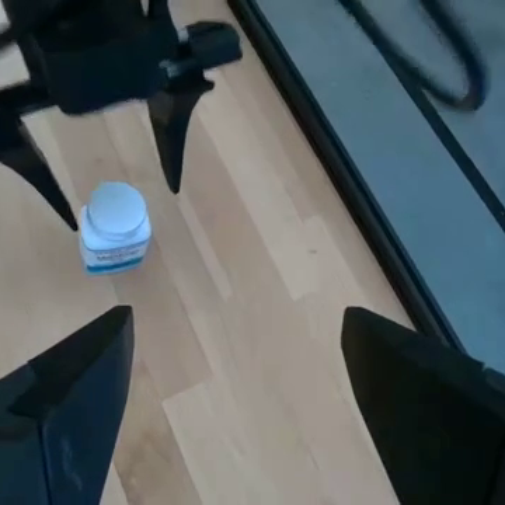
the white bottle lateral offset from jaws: Left 6.4 centimeters
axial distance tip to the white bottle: 19.7 centimeters
